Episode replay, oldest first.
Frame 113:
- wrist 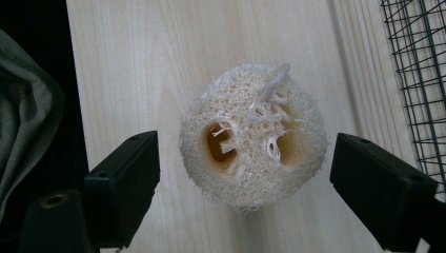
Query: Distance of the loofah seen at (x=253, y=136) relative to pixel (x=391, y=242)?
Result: 56 millimetres
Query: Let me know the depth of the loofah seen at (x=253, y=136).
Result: 95 millimetres
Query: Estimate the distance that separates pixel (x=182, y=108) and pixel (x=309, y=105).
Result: 108 millimetres
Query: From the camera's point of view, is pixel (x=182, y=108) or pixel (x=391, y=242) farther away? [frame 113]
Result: pixel (x=182, y=108)
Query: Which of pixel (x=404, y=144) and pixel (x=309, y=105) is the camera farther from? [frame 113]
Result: pixel (x=404, y=144)
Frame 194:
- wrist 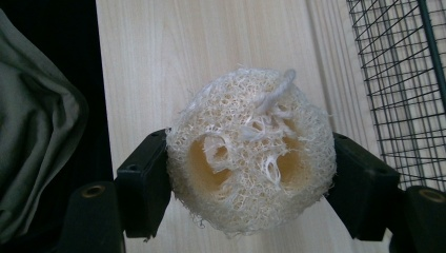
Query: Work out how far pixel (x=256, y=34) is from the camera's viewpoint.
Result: 218 millimetres
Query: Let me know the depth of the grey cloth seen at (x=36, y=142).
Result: 300 millimetres
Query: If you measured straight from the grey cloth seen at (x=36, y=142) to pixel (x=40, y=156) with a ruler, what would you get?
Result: 21 millimetres
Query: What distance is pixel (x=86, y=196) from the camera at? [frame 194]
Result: 61 millimetres
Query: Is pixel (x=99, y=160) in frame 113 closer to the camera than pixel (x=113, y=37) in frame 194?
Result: yes
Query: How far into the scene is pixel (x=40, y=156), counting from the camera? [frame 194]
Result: 296 millimetres
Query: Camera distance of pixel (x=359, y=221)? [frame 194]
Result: 68 millimetres
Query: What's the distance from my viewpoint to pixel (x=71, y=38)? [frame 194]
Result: 322 millimetres
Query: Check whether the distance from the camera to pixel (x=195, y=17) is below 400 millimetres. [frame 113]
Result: yes
